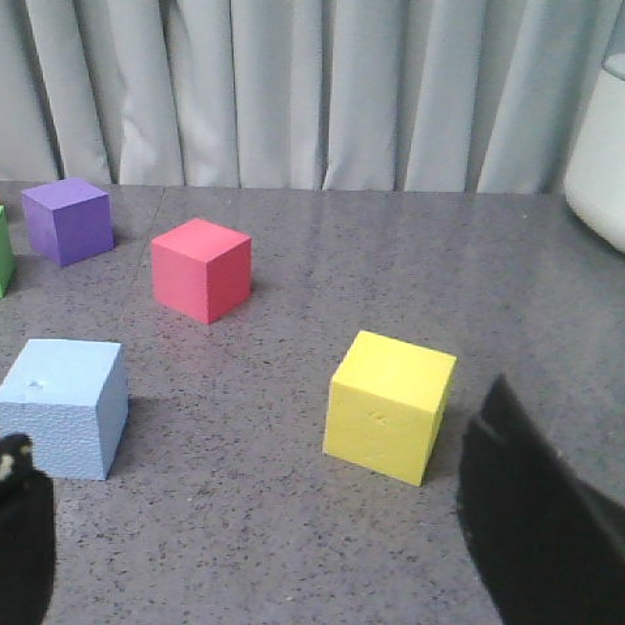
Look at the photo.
[request] From the wrist camera view, how far is the block located at (390, 384) from the fingertips? Tell me briefly.
[reply] Approximately 0.275 m.
